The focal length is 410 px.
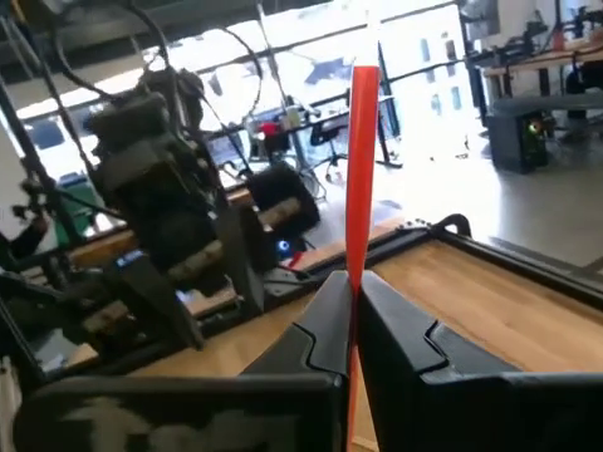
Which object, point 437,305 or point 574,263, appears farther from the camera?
point 574,263

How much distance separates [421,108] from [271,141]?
1878 mm

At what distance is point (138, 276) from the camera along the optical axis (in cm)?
26.6

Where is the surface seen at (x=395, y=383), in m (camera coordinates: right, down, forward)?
(0.017, 0.028, 0.071)

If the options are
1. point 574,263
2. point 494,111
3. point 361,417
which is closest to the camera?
point 361,417

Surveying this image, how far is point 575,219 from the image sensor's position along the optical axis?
92.52 inches

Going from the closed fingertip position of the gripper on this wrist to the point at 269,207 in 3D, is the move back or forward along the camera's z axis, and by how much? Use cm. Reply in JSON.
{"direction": "forward", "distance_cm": 19.7}

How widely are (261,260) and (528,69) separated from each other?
3750 millimetres

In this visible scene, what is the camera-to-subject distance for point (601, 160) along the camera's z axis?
3032 mm

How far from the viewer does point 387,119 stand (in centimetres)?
488.0

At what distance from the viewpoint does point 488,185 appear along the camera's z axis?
330.0cm

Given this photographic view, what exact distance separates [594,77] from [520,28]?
108.0 cm

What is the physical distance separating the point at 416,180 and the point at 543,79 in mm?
1404

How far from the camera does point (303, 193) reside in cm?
31.1

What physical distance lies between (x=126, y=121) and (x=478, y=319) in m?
0.474

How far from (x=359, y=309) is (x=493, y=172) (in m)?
3.856

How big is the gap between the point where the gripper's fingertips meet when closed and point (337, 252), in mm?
723

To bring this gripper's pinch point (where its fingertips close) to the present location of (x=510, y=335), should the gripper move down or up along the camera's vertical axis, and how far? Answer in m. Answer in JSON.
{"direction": "down", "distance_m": 0.117}

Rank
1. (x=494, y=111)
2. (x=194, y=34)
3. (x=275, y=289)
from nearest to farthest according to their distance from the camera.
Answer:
(x=275, y=289) < (x=494, y=111) < (x=194, y=34)

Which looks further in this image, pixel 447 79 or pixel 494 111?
pixel 447 79

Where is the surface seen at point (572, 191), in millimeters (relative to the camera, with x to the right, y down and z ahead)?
(1875, -239, 2715)

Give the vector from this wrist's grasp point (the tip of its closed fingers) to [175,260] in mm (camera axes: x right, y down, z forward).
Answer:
(-105, 7, 185)

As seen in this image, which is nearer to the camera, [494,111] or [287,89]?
[494,111]

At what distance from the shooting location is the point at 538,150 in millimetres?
3255

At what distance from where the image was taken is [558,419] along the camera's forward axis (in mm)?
34

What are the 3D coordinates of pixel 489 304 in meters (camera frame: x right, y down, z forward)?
(0.261, 0.109, 0.553)

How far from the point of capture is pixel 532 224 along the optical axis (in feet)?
8.113
